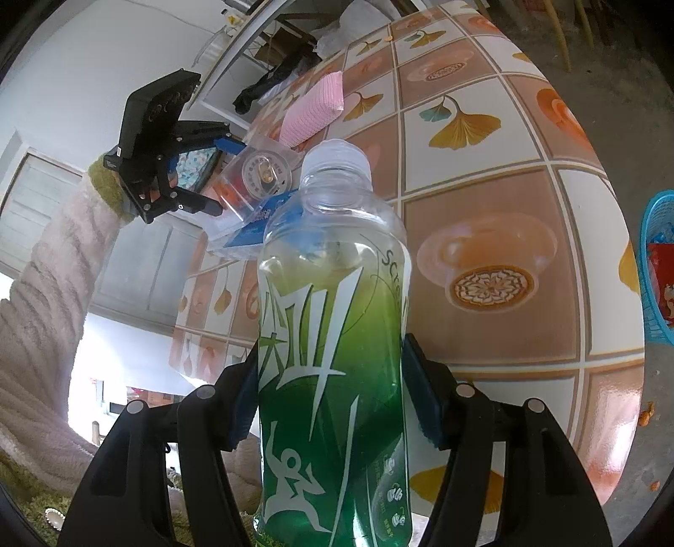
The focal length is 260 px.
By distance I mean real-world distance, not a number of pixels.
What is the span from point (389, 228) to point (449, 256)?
3.9 centimetres

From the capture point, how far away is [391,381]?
0.090m

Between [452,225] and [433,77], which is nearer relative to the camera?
[452,225]

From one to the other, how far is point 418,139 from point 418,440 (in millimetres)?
190

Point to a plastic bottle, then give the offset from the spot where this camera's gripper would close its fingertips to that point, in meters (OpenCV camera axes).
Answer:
(333, 337), offset (-0.002, -0.016, -0.043)

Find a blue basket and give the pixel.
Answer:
(657,261)

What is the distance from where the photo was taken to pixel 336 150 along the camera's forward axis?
131mm

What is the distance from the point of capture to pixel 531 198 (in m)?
0.096

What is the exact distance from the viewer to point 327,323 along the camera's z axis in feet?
0.287

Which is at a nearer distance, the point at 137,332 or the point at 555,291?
the point at 555,291

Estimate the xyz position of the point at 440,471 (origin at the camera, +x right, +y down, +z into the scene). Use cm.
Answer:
(4.9, 8.8, 8.7)

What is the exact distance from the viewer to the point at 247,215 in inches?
8.77

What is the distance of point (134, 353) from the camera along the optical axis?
1.251 metres

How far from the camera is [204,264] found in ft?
1.383

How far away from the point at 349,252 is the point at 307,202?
0.032 metres

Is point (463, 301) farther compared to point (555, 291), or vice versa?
point (463, 301)

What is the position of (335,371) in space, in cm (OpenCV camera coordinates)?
(0.0, 3.2, 8.4)

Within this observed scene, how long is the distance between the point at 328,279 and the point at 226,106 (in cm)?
158.6

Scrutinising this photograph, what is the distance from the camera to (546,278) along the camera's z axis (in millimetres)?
84
